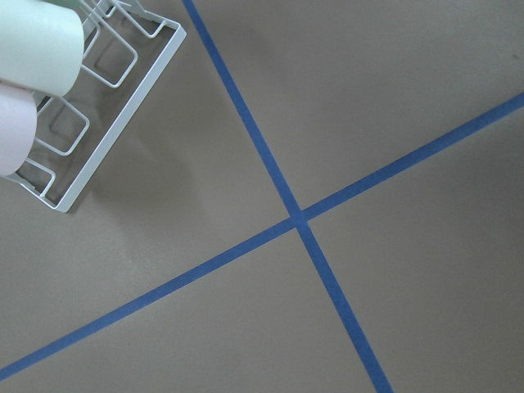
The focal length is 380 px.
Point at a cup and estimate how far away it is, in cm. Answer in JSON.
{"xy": [17, 102], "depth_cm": 29.8}
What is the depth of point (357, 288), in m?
0.277
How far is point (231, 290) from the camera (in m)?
0.305
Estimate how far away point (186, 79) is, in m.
0.383
